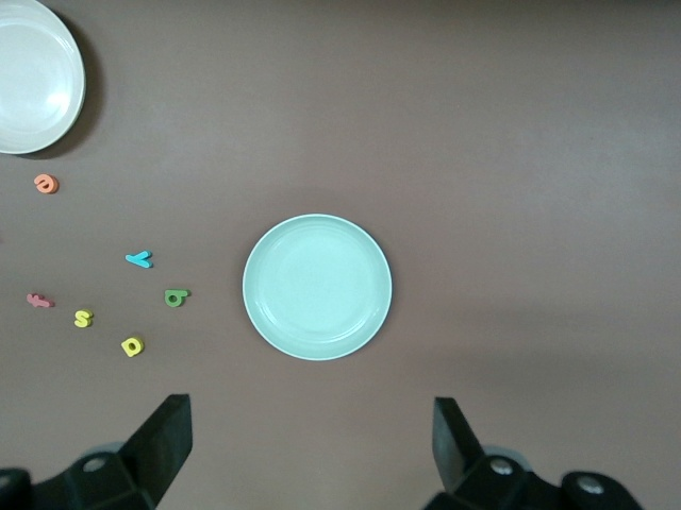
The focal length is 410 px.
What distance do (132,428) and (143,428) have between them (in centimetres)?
58.6

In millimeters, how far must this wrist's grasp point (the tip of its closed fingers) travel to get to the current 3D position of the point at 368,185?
419

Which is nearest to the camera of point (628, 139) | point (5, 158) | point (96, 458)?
point (96, 458)

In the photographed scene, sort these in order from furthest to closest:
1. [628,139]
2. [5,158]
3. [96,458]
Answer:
[5,158], [628,139], [96,458]

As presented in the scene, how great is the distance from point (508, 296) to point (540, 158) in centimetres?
18.8

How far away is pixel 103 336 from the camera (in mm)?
594

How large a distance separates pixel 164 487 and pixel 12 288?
0.63 metres

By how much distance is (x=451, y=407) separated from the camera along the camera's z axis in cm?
13.7

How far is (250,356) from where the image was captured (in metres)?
0.59

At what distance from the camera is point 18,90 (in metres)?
0.55

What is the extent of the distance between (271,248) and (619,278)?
47.2cm

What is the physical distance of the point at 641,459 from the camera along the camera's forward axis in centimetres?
58.1

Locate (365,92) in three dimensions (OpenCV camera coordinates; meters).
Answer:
(0.029, -0.214, 0.535)

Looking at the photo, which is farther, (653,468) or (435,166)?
(653,468)

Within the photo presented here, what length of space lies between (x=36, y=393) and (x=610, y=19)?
3.104 ft

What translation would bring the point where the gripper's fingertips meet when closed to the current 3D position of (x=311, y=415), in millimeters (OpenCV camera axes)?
(-36, 172, 432)

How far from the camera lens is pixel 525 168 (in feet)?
1.77

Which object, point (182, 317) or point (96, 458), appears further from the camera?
point (182, 317)

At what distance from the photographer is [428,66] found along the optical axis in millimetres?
528

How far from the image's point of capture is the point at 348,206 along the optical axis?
1.820 ft

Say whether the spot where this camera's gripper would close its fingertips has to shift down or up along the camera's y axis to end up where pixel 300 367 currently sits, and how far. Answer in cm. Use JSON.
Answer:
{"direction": "down", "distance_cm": 9.8}

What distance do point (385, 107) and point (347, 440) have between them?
1.541 ft

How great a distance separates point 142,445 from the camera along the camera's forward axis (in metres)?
0.12

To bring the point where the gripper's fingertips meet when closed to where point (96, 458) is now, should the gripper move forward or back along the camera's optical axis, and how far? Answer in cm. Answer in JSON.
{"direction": "back", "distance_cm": 5.5}

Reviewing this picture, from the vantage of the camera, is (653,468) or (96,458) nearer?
(96,458)

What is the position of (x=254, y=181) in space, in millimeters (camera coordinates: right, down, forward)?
(-119, -102, 556)

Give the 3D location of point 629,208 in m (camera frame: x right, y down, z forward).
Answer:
(0.379, -0.064, 0.540)
